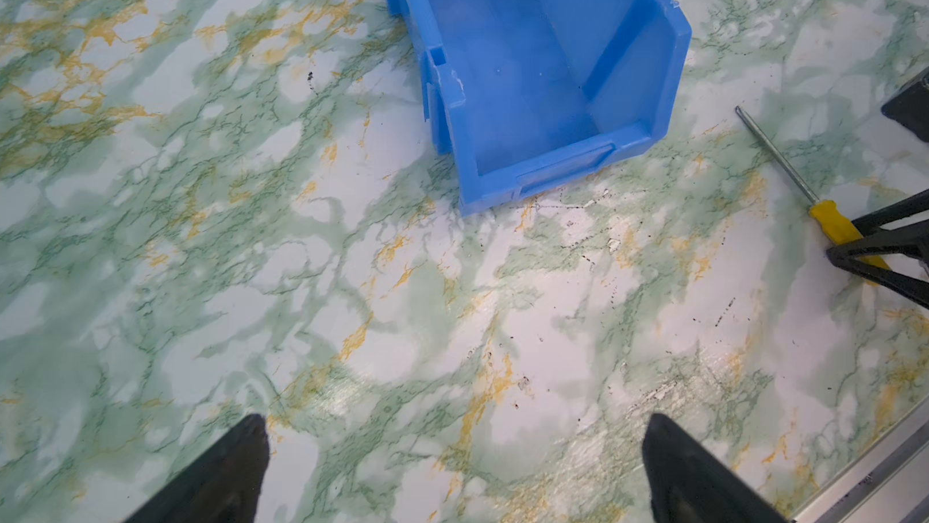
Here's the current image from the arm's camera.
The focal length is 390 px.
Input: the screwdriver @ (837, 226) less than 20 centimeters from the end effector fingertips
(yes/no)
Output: No.
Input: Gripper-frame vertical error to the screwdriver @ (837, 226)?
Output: Down: 5.8 centimeters.
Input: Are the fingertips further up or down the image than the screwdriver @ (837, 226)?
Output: Down.
